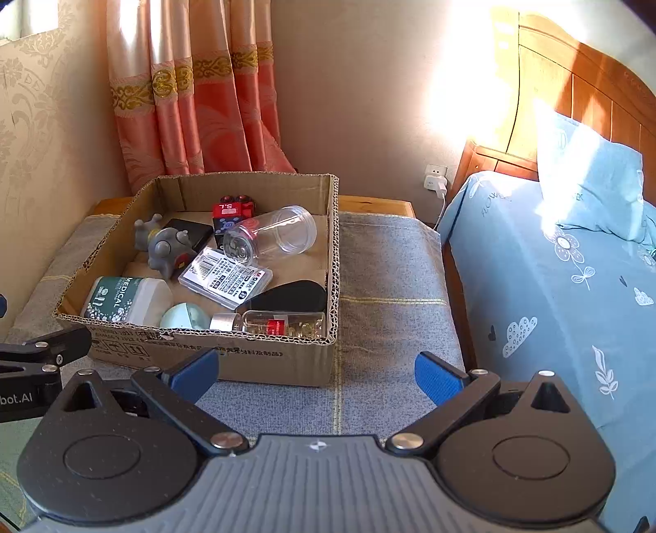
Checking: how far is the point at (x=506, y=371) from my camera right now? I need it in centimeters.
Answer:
About 59.1 cm
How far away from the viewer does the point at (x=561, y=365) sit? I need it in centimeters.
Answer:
About 42.4 cm
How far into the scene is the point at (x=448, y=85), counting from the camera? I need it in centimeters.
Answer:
About 84.3 cm
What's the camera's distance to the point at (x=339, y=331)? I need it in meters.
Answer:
About 0.301 m
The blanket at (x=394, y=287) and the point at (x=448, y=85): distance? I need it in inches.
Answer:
About 36.8 in
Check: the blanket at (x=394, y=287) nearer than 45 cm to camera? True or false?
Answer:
True
